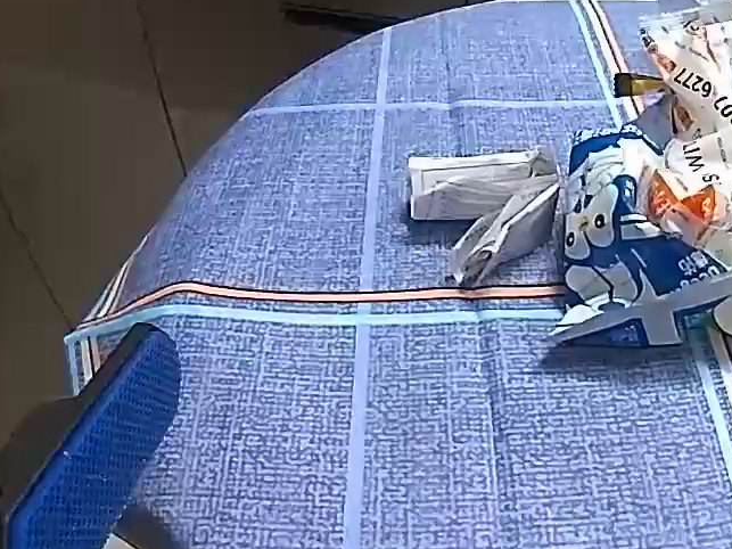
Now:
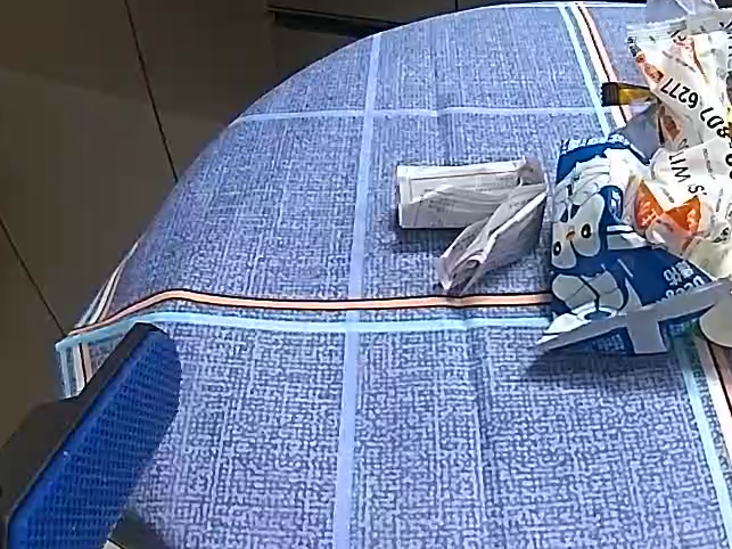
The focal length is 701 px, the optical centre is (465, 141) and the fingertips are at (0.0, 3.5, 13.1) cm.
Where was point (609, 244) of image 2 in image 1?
[623, 234]
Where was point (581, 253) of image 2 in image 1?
[594, 244]
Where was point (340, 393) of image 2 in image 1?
[352, 386]
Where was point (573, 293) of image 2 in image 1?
[586, 284]
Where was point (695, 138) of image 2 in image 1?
[708, 127]
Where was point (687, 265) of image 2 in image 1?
[701, 255]
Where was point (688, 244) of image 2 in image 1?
[703, 233]
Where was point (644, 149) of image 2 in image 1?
[658, 140]
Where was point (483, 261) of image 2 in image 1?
[495, 252]
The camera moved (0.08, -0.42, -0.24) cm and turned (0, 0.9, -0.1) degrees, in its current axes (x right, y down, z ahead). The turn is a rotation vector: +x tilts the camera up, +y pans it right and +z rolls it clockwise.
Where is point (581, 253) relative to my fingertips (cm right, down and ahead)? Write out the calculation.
In image 1: (594, 244)
Lens distortion: too large to triangulate
Depth by eye ≈ 29.9 cm
Right of the camera = (x - centre x) · depth / focal length = (581 - 465) · 29.9 / 701 = 4.9 cm
Down from the camera = (y - centre y) · depth / focal length = (253 - 141) · 29.9 / 701 = 4.8 cm
Offset = (right, down, depth) - fingertips = (4.9, 4.8, 29.9) - (0.0, 3.5, 13.1) = (4.9, 1.3, 16.8) cm
Would the fingertips close on that exact spot? no
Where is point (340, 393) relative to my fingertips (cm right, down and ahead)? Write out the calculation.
In image 1: (352, 386)
Lens distortion: too large to triangulate
Depth by eye ≈ 28.3 cm
Right of the camera ≈ -5.3 cm
Down from the camera ≈ 10.8 cm
Offset = (right, down, depth) - fingertips = (-5.3, 10.8, 28.3) - (0.0, 3.5, 13.1) = (-5.3, 7.3, 15.2) cm
Would the fingertips close on that exact spot? no
